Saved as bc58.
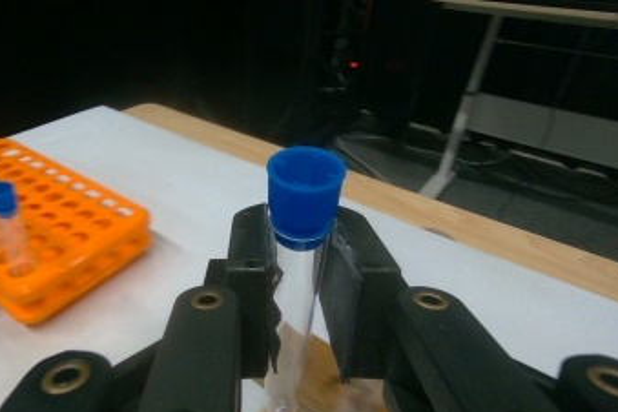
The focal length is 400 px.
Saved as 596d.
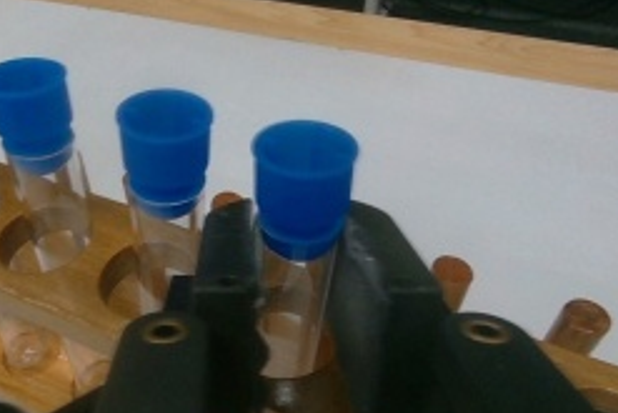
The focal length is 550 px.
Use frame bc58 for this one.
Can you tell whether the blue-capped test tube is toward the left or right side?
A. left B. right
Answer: A
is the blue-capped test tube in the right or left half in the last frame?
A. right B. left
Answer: B
